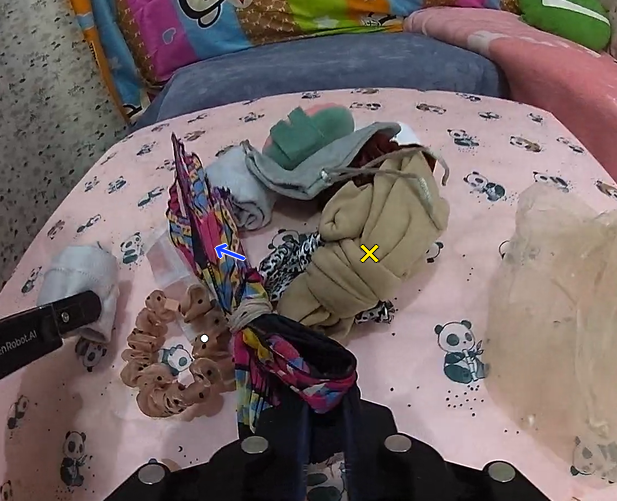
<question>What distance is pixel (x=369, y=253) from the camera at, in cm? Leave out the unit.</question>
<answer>14.4</answer>
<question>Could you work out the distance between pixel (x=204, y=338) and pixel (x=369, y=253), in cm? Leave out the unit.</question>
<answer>8.7</answer>
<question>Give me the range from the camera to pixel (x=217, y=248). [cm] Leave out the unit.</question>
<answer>15.8</answer>
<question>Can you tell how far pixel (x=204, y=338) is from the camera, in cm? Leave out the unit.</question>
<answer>15.3</answer>
